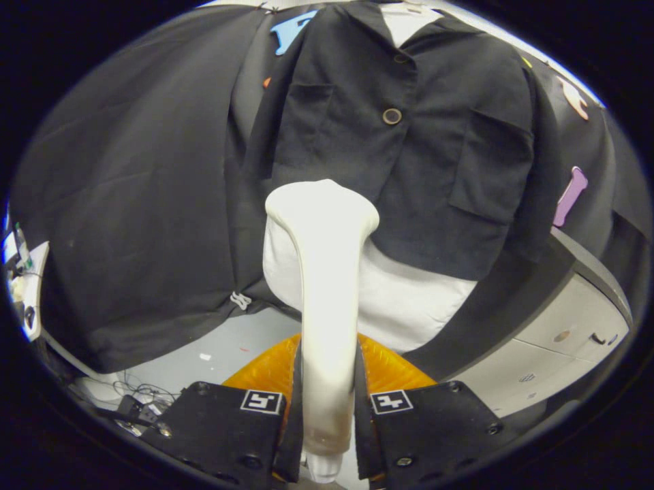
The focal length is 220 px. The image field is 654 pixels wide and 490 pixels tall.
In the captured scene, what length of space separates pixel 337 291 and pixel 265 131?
315 mm

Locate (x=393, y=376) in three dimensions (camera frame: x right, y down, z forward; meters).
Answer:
(0.031, 0.073, 0.083)

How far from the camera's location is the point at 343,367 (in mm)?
100

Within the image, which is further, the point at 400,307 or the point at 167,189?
the point at 167,189

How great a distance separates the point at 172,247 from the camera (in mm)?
821

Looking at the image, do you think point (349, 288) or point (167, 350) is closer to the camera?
point (349, 288)

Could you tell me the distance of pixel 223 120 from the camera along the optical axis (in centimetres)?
64.3

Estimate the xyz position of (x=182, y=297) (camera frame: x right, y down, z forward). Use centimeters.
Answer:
(-82.9, 34.2, 102.4)

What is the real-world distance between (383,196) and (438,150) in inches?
3.92

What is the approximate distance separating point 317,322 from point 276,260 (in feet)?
0.835

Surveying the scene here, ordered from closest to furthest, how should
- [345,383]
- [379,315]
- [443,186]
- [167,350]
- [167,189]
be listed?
[345,383] < [443,186] < [379,315] < [167,189] < [167,350]

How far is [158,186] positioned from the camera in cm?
61.6

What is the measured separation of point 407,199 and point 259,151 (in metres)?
0.246

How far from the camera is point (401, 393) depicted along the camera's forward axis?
62mm

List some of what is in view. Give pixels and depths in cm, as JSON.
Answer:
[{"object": "white garment", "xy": [415, 306], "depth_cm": 28.3}, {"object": "black buttoned jacket", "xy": [408, 137], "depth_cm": 22.5}, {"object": "cream-white plastic garment steamer", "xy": [322, 273], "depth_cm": 13.4}, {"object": "large patch pocket", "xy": [489, 169], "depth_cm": 19.4}, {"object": "round button", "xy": [391, 116], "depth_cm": 21.3}]

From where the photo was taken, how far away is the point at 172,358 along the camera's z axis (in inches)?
36.58

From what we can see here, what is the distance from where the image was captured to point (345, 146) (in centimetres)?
24.8

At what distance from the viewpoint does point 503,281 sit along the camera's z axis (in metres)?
0.267
